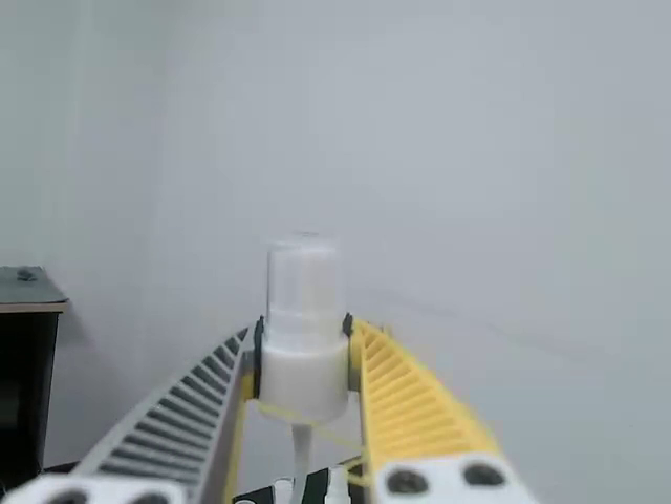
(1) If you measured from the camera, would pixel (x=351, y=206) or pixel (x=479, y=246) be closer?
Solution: pixel (x=479, y=246)
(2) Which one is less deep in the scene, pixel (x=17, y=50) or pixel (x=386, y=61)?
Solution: pixel (x=386, y=61)
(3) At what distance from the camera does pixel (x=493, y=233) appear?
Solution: approx. 48.5 cm
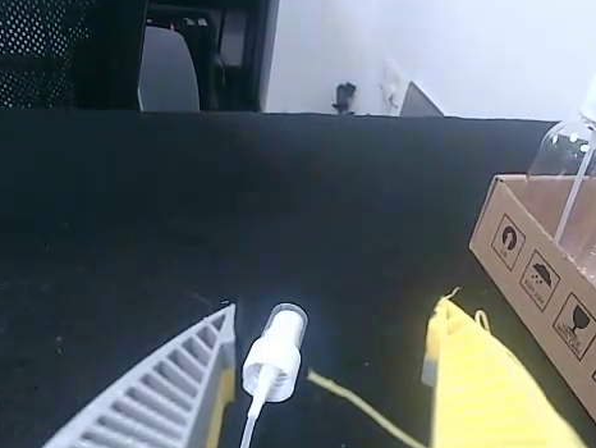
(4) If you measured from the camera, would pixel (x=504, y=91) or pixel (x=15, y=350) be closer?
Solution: pixel (x=15, y=350)
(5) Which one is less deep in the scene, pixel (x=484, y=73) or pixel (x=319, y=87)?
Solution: pixel (x=484, y=73)
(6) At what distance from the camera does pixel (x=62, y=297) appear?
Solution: approx. 28.7 cm
